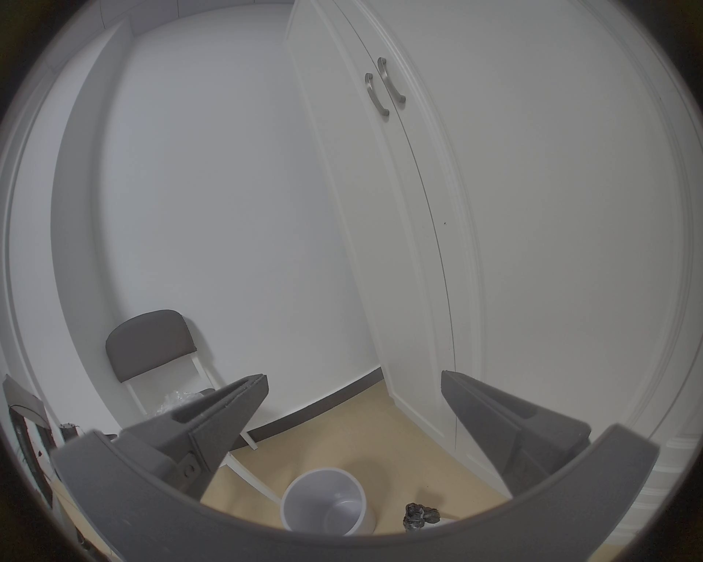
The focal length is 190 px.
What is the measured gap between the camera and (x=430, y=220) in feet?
0.96

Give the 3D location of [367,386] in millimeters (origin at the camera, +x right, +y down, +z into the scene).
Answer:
(95, 586, 985)

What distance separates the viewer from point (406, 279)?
1.351ft

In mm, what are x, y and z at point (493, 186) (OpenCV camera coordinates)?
(176, -118, 183)

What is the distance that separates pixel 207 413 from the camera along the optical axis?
0.05 m

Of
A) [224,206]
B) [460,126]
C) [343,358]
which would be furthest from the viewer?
[343,358]

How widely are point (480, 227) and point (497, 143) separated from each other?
0.364ft

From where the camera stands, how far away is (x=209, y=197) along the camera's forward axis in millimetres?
617

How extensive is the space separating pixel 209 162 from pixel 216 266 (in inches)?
17.77

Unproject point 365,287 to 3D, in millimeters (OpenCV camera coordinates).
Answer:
(48, 16, 620)

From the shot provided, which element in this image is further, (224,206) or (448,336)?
(224,206)

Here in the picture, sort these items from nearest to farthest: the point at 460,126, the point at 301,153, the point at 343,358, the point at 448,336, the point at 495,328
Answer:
the point at 460,126 → the point at 495,328 → the point at 448,336 → the point at 301,153 → the point at 343,358

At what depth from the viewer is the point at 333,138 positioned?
0.45 metres

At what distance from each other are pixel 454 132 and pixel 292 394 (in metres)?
1.06

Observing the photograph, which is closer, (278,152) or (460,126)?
(460,126)

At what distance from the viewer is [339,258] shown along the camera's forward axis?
0.87 meters

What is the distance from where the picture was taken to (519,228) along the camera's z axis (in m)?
0.17

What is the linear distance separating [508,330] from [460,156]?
0.841ft

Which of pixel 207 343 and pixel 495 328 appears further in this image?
pixel 207 343

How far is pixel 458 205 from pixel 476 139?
9.5 cm

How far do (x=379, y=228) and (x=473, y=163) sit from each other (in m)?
0.26

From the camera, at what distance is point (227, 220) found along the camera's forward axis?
2.157ft

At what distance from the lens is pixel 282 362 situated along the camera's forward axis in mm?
793
